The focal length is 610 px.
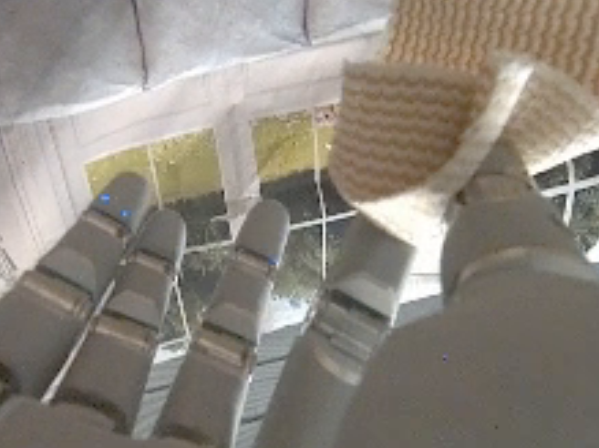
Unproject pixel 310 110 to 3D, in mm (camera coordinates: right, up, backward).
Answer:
(8, 119, -731)

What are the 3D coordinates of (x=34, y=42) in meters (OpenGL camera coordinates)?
(-0.260, 0.162, -0.585)

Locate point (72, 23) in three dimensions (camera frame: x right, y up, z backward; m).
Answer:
(-0.222, 0.178, -0.587)

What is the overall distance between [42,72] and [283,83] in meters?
0.27

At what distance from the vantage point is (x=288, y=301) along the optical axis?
2.616 feet

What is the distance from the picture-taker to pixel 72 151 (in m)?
0.65

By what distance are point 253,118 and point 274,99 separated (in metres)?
0.03

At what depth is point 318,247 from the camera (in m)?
0.78

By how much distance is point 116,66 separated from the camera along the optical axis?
0.61m

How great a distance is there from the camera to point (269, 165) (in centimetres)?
72.9

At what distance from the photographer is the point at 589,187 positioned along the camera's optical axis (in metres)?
0.90

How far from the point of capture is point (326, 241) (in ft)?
2.55

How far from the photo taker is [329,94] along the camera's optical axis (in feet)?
2.40

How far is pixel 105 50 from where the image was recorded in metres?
0.60
